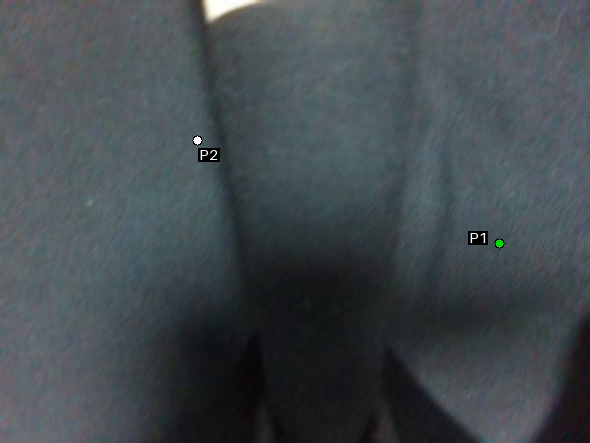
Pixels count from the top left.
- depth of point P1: 0.132 metres
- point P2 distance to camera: 0.117 metres
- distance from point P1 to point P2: 0.073 metres
